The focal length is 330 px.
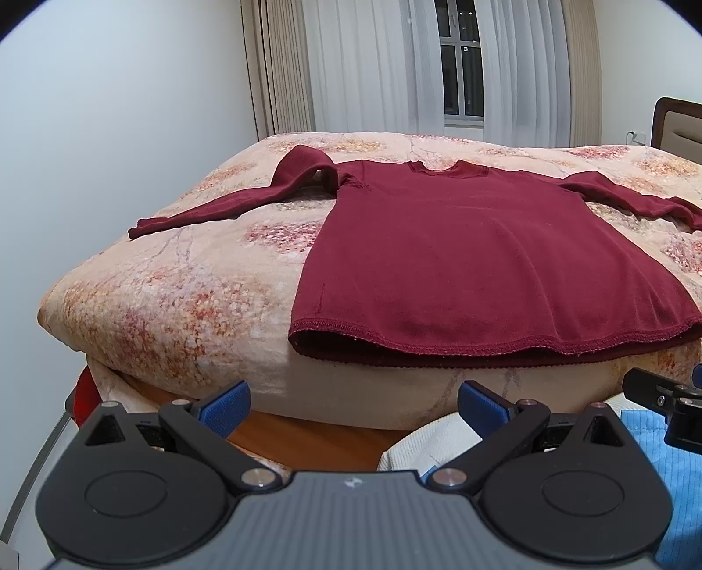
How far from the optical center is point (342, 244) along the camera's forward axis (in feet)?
0.975

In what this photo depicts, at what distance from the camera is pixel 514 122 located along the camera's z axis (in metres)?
2.308

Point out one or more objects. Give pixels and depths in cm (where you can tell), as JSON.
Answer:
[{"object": "floral peach quilt", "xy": [176, 298], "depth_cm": 25.9}, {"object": "window", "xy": [460, 74]}, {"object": "dark red long-sleeved shirt", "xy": [478, 258], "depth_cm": 27.7}, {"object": "white wall", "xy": [110, 131], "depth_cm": 106.4}]

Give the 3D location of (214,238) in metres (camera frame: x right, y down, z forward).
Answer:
(-0.165, -0.077, 0.356)

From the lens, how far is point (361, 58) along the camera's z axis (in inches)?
85.80

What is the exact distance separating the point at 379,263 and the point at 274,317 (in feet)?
0.320

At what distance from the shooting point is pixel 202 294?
10.23 inches

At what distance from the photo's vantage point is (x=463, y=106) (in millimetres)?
2903

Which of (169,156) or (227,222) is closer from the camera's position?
(227,222)

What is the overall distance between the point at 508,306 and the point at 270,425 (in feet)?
0.680

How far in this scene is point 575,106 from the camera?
6.724 feet

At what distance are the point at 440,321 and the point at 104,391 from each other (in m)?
0.352

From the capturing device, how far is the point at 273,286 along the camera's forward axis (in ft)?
0.847

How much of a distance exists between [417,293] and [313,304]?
79 millimetres

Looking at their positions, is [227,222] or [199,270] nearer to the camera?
[199,270]

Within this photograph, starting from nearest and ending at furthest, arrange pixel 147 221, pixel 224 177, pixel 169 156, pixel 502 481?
1. pixel 502 481
2. pixel 147 221
3. pixel 224 177
4. pixel 169 156

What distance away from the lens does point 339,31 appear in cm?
204.7

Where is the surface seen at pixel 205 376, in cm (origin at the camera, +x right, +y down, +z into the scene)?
(-12.1, 5.9, 24.1)
